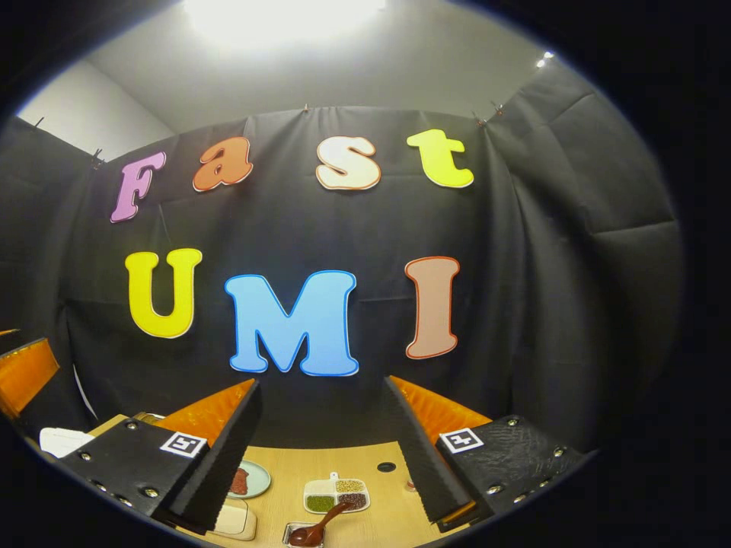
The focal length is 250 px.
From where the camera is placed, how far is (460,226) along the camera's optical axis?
65.3 centimetres

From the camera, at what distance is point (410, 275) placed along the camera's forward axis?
616 millimetres

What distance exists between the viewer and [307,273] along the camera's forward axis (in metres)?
0.587

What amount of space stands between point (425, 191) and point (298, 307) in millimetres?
506

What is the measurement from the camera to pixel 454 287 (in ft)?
2.056

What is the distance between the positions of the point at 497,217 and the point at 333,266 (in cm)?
52.7

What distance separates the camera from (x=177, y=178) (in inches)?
22.47

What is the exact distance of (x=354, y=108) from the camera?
0.710 m

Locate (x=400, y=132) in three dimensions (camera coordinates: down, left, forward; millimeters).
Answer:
(-541, -147, 699)

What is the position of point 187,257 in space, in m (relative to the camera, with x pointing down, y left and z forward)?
(-0.056, 0.490, 0.546)

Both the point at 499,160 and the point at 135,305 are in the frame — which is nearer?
the point at 135,305

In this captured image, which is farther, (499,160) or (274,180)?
(499,160)

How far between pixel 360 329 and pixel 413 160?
583mm

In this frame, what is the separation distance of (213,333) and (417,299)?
54.5 cm

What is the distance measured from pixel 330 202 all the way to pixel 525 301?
0.646m

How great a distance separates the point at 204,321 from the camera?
0.533 meters

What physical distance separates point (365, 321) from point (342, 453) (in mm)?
473

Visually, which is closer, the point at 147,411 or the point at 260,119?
the point at 147,411

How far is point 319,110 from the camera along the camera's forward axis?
2.285 ft

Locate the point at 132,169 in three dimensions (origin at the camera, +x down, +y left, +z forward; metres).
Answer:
(-0.500, 0.889, 0.535)

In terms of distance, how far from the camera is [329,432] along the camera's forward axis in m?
0.550
